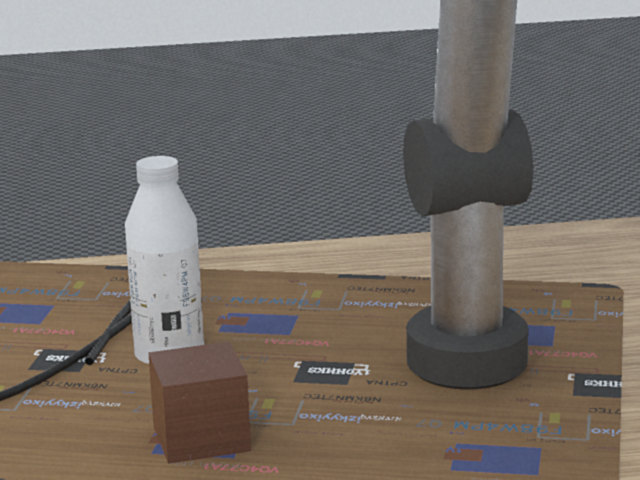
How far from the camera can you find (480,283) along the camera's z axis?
4.043 feet

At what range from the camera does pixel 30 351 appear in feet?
4.361

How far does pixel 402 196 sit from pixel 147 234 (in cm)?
305.3

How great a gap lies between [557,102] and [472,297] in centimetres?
383.7

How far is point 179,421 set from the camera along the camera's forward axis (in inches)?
45.12

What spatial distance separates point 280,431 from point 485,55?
0.952 feet

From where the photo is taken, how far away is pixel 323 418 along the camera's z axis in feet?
3.968

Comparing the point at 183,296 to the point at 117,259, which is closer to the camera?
the point at 183,296

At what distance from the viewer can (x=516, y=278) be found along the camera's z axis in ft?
4.722

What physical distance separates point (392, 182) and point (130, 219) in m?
3.142

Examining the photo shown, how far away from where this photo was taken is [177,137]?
15.754 feet

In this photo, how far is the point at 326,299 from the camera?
1.407 meters

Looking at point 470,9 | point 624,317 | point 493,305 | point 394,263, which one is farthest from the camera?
point 394,263

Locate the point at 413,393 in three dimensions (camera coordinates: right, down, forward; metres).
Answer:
(0.067, 0.109, 1.242)

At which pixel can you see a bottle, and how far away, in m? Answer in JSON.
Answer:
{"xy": [163, 262], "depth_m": 1.269}

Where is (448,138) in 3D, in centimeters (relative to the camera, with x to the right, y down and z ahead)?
(8.8, -6.9, 119.3)

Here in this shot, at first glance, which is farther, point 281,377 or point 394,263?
point 394,263

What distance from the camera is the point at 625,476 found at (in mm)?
1122
